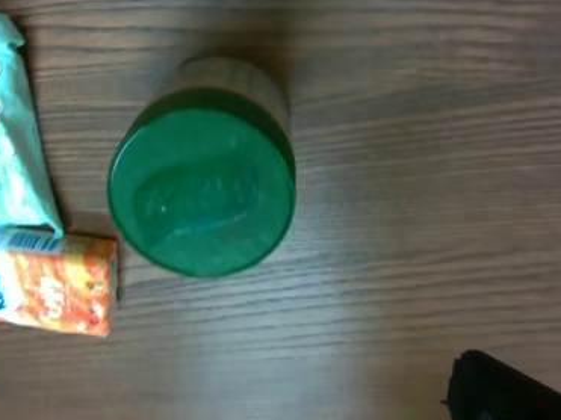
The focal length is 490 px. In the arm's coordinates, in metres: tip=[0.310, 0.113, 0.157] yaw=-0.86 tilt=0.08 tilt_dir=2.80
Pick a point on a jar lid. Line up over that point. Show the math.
Jar lid: at (203, 165)
Where the gripper would land: (236, 189)
Gap right in the image ≈ -0.011 m
Gap up in the image ≈ 0.008 m
Image right, in the arm's axes = (cos(yaw), sin(yaw)) = (cos(-0.86), sin(-0.86)) = (0.652, -0.758)
Image up, in the arm's axes = (-sin(yaw), cos(yaw)) = (0.758, 0.652)
Move = gap right × image right + gap up × image up = -0.011 × (0.652, -0.758) + 0.008 × (0.758, 0.652) = (-0.001, 0.014) m
Goal = tip + move = (0.310, 0.113) + (-0.001, 0.014) = (0.309, 0.127) m
Distance to move = √((-0.001)² + 0.014²) = 0.014 m
Lined up already (within 0.02 m)? 0.014 < 0.02, so yes
